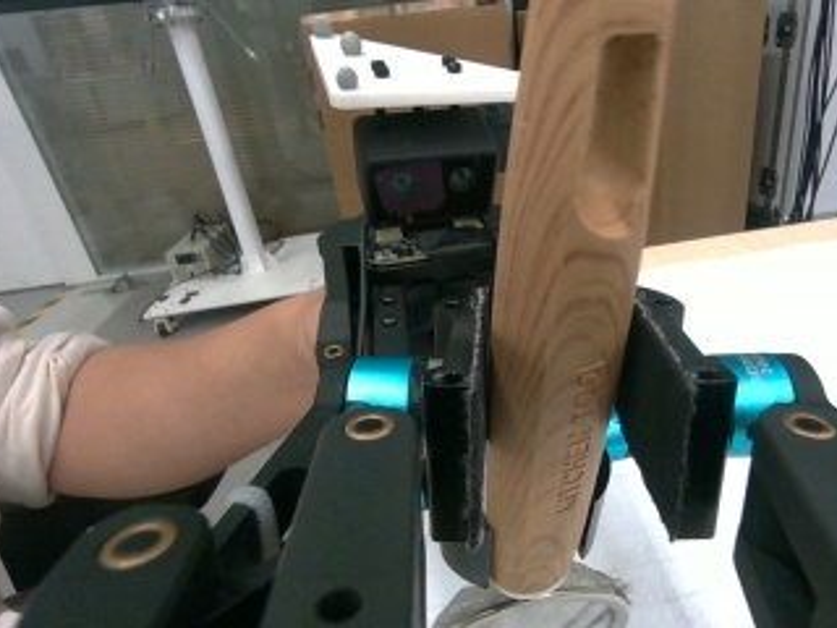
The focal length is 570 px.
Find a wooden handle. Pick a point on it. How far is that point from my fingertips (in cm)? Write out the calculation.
Where the fingertips would meet: pixel (539, 346), depth ≈ 11.2 cm
Wooden handle: pixel (589, 111), depth ≈ 6.6 cm
Ahead = object depth − fingertip depth = 6.6 − 11.2 = -4.6 cm
Right of the fingertips ≈ 0.2 cm
Down from the fingertips ≈ -3.0 cm
Total distance = √(ahead² + right² + down²) = √((-4.6)² + 0.2² + (-3.0)²) = 5.5 cm
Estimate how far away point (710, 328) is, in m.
0.464
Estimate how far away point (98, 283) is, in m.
2.525
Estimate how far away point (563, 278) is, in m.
0.075
